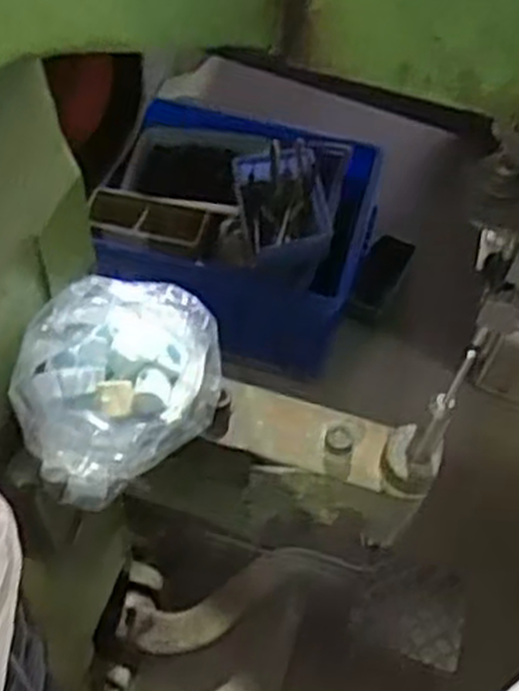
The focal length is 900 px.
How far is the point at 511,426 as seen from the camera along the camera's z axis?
1.630 m

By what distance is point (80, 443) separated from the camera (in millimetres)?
534

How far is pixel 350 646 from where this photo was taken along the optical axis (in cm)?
146.1

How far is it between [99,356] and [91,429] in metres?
0.064

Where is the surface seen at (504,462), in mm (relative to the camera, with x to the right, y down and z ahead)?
(437, 210, 1634)

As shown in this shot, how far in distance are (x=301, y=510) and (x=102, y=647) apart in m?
0.669

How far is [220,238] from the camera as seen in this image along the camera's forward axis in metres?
1.559

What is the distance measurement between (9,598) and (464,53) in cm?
26.3

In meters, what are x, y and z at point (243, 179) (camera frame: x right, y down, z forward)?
(-0.030, -0.296, 1.585)

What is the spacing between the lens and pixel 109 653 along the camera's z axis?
118.6cm

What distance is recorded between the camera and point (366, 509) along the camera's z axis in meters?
0.590

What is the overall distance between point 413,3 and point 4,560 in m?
0.257

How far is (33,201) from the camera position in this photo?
0.552 metres

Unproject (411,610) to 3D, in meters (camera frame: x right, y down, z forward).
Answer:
(0.227, 0.399, 1.364)

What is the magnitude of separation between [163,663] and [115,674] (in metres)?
0.090

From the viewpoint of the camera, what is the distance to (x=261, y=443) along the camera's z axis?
0.571 meters

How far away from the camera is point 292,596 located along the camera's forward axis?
1.435 metres
